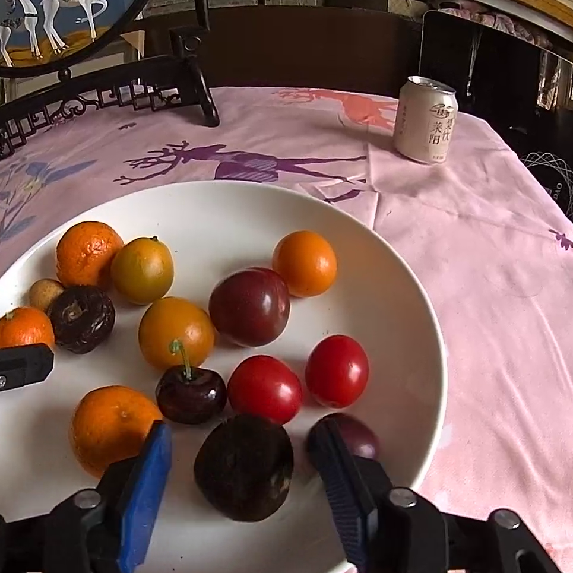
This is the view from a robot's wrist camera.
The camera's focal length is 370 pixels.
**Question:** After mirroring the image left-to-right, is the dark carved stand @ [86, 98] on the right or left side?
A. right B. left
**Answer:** A

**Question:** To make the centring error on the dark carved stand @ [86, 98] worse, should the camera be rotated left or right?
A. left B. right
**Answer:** B

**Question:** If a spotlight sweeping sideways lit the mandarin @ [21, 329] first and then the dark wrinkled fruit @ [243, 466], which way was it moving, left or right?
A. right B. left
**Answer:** A

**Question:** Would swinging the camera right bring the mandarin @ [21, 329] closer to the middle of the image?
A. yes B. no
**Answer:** B

